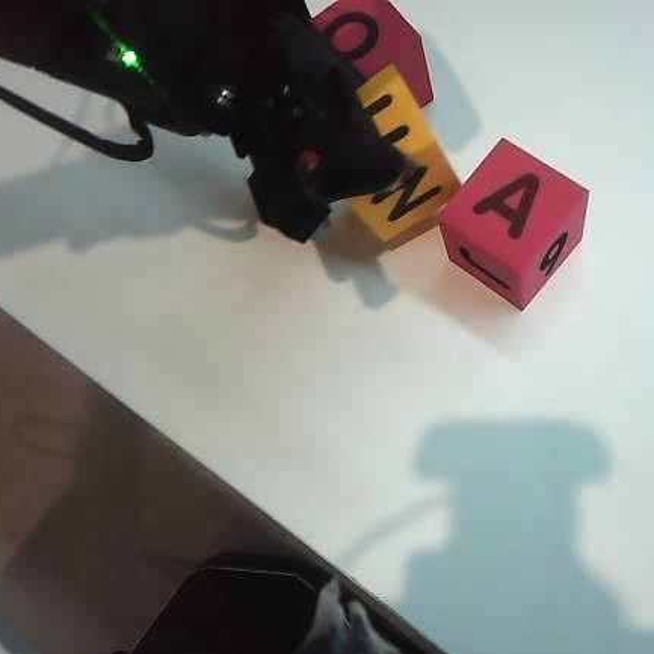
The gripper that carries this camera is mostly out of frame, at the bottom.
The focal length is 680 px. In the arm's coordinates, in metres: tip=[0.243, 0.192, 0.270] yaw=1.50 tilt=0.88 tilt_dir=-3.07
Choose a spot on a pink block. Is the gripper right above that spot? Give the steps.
Pink block: pixel (367, 30)
Spot straight below the gripper: (479, 602)
Gap right in the image ≈ -0.051 m
Gap up in the image ≈ 0.279 m
Image right, in the arm's axes = (cos(yaw), sin(yaw)) = (cos(1.50), sin(1.50)) = (0.071, 0.997)
Image up, in the arm's axes = (-sin(yaw), cos(yaw)) = (-0.997, 0.071)
Move = gap right × image right + gap up × image up = -0.051 × (0.071, 0.997) + 0.279 × (-0.997, 0.071) = (-0.282, -0.031) m
Target = tip + move = (0.243, 0.192) + (-0.282, -0.031) = (-0.039, 0.161) m
Length of the move = √((-0.282)² + (-0.031)²) = 0.284 m
Lined up (within 0.02 m)? 0.284 ≥ 0.02, so no
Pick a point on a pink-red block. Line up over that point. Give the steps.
Pink-red block: pixel (512, 222)
Spot straight below the gripper: (479, 602)
Gap right in the image ≈ 0.021 m
Gap up in the image ≈ 0.166 m
Image right, in the arm's axes = (cos(yaw), sin(yaw)) = (cos(1.50), sin(1.50)) = (0.071, 0.997)
Image up, in the arm's axes = (-sin(yaw), cos(yaw)) = (-0.997, 0.071)
Move = gap right × image right + gap up × image up = 0.021 × (0.071, 0.997) + 0.166 × (-0.997, 0.071) = (-0.164, 0.033) m
Target = tip + move = (0.243, 0.192) + (-0.164, 0.033) = (0.079, 0.225) m
Length of the move = √((-0.164)² + 0.033²) = 0.167 m
Lined up already (within 0.02 m)? 0.167 ≥ 0.02, so no
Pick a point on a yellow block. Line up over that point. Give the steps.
Yellow block: pixel (432, 182)
Spot straight below the gripper: (479, 602)
Gap right in the image ≈ -0.017 m
Gap up in the image ≈ 0.193 m
Image right, in the arm's axes = (cos(yaw), sin(yaw)) = (cos(1.50), sin(1.50)) = (0.071, 0.997)
Image up, in the arm's axes = (-sin(yaw), cos(yaw)) = (-0.997, 0.071)
Move = gap right × image right + gap up × image up = -0.017 × (0.071, 0.997) + 0.193 × (-0.997, 0.071) = (-0.194, -0.003) m
Target = tip + move = (0.243, 0.192) + (-0.194, -0.003) = (0.049, 0.189) m
Length of the move = √((-0.194)² + (-0.003)²) = 0.194 m
Lined up already (within 0.02 m)? 0.194 ≥ 0.02, so no
